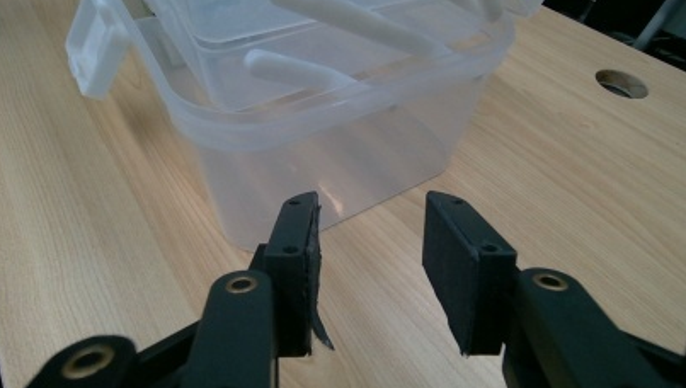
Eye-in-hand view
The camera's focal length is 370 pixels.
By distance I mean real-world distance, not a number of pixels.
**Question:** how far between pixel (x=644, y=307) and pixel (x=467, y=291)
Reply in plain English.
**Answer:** From pixel (x=644, y=307) to pixel (x=467, y=291) it is 20.9 cm.

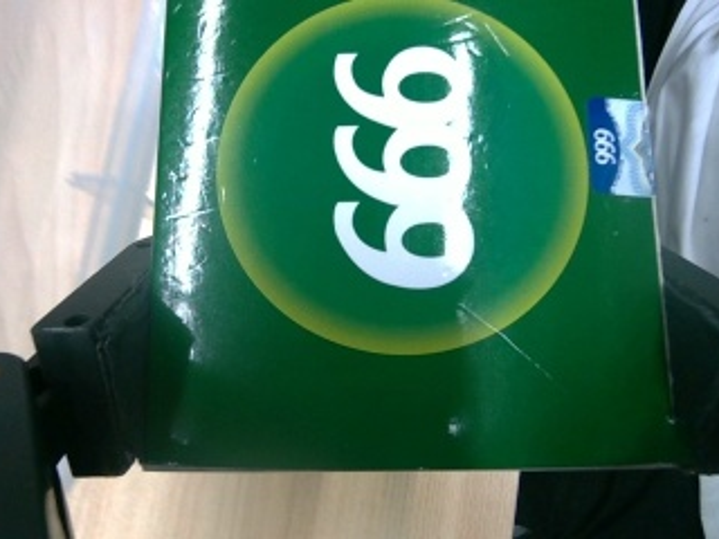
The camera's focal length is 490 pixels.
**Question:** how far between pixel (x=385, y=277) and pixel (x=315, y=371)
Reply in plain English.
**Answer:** From pixel (x=385, y=277) to pixel (x=315, y=371) it is 1.8 cm.

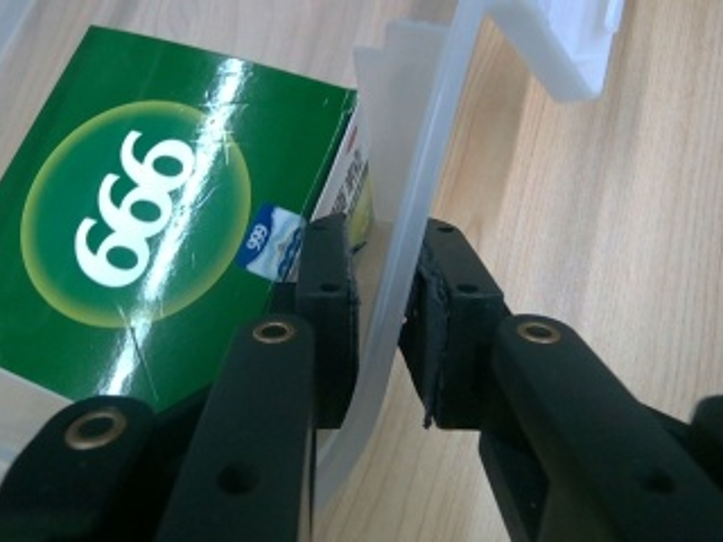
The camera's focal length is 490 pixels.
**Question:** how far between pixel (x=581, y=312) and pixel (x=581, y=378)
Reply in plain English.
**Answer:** From pixel (x=581, y=312) to pixel (x=581, y=378) it is 11.7 cm.

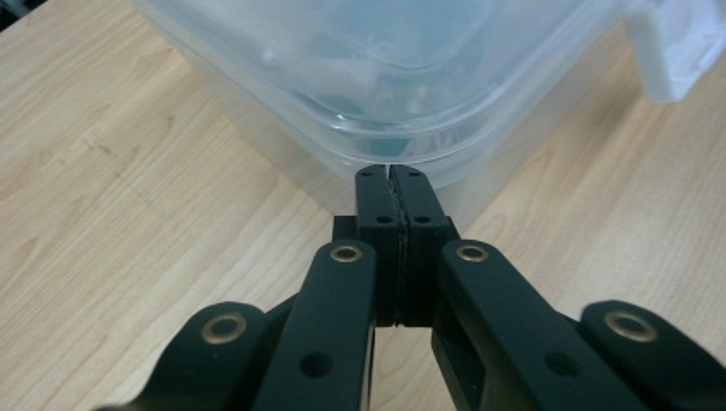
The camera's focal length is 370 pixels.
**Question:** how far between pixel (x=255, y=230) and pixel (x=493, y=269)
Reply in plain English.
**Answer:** From pixel (x=255, y=230) to pixel (x=493, y=269) it is 16.8 cm.

